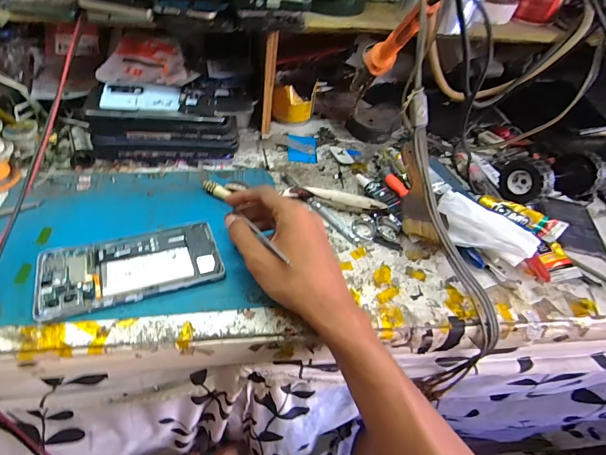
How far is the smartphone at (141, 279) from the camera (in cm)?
31.2
